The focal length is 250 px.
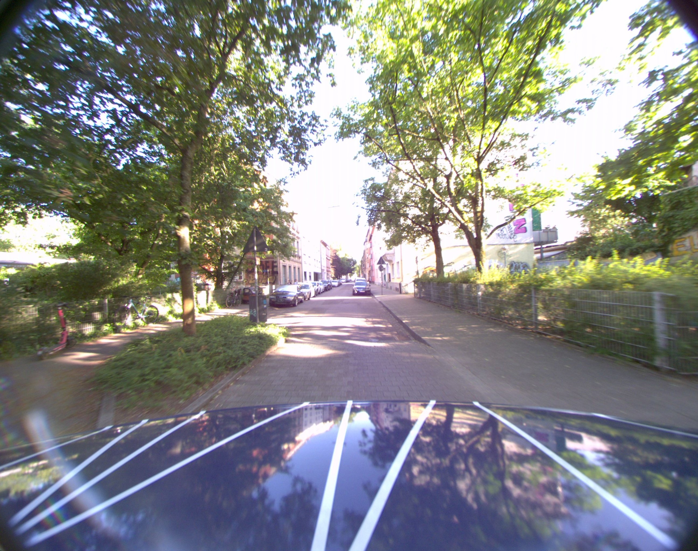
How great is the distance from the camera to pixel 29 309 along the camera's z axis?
6.25 meters

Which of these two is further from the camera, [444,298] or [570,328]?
[444,298]

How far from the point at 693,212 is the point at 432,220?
35.2 feet

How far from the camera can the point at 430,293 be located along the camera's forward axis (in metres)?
13.6

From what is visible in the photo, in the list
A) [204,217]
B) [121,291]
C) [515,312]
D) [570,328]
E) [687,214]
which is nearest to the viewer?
[570,328]

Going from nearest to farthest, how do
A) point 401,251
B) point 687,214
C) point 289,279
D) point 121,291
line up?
point 121,291
point 687,214
point 401,251
point 289,279

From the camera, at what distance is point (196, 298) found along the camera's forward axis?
13135 mm

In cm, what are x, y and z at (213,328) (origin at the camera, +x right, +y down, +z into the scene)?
(-361, 133, 645)

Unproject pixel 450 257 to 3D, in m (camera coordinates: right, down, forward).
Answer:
(8.61, -1.76, 21.01)

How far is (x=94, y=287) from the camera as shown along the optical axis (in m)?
9.01

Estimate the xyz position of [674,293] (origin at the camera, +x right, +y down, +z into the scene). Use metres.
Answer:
(5.00, 0.23, 3.77)

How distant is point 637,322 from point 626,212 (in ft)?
83.7

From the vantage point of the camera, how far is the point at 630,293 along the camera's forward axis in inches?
176

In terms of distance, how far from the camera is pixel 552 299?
5.22m

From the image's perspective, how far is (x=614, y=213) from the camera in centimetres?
2003

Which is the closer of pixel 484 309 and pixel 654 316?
pixel 654 316

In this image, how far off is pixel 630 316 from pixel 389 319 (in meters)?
7.49

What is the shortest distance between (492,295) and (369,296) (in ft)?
52.9

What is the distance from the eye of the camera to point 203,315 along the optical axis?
496 inches

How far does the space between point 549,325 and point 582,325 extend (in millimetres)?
846

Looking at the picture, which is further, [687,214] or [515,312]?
[687,214]

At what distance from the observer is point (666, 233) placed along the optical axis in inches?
453

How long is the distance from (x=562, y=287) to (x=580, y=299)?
0.61 metres
